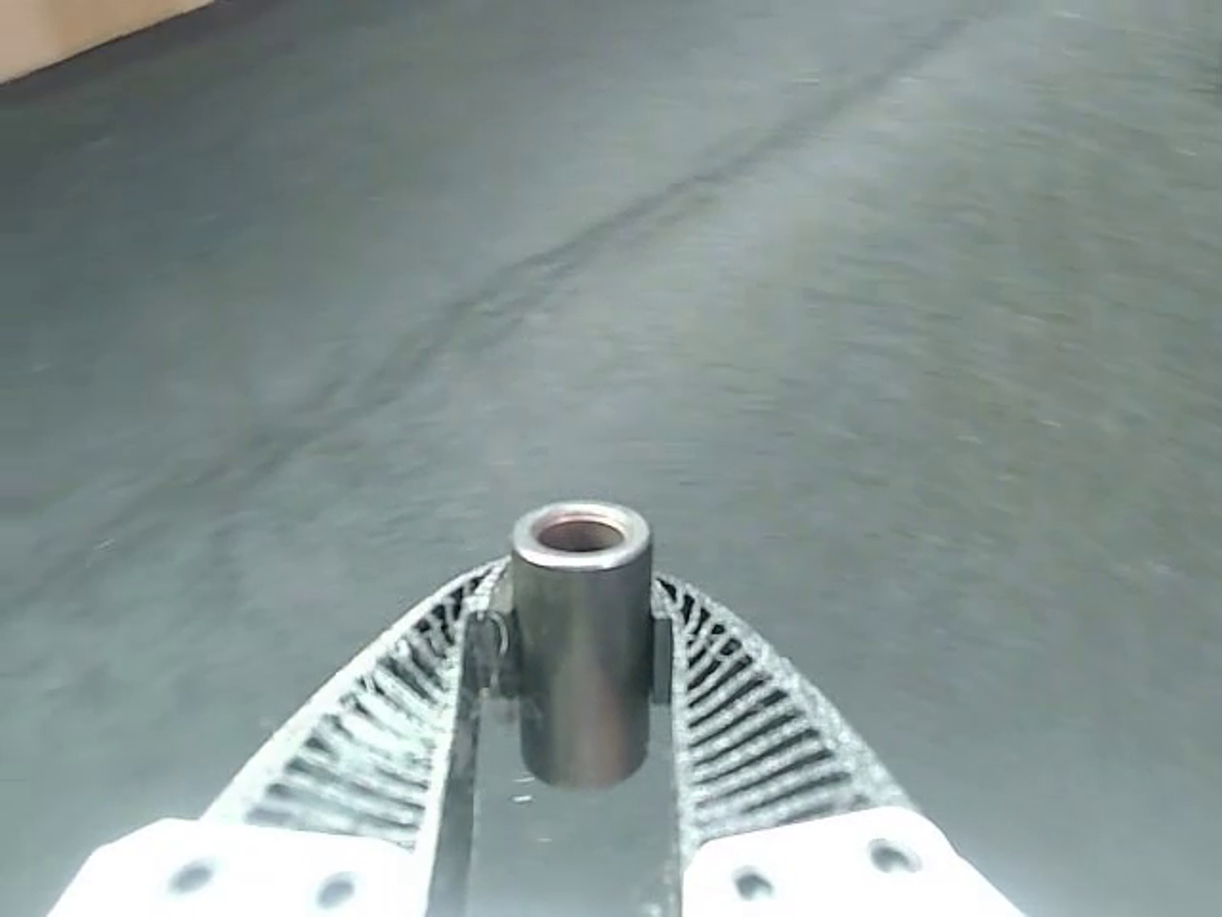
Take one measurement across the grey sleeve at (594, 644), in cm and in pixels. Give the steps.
Actual size ~ 2.1 cm
Edges: (506, 644), (652, 644)
Size in the image = 652 - 506 = 146 px
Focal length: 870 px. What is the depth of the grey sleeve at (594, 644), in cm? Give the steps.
Depth = focal length * actual size / size in the image = 870 * 2.1 / 146 = 12.5 cm
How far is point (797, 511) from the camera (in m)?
0.202
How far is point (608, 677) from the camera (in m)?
0.122
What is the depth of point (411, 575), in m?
0.199
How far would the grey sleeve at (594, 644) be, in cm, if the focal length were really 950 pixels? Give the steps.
Depth = focal length * actual size / size in the image = 950 * 2.1 / 146 = 13.7 cm
